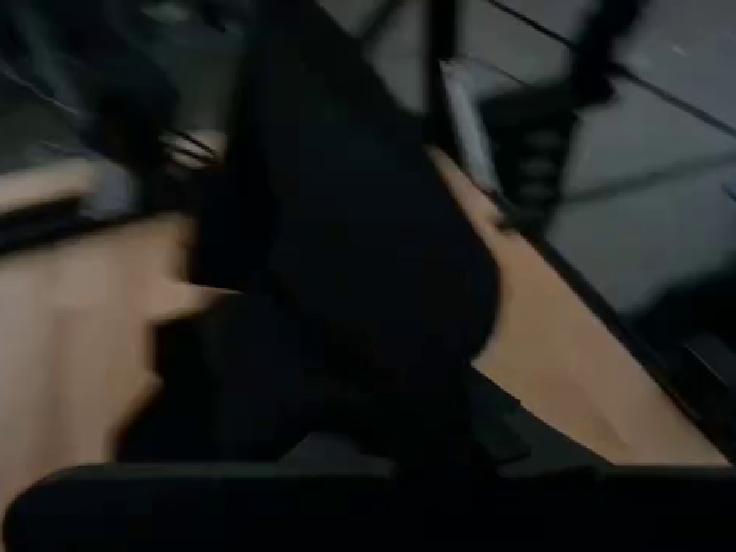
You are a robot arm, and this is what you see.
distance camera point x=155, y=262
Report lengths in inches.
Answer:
21.1 in
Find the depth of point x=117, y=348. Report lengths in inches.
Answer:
17.9 in
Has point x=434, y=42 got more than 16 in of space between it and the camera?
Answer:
yes
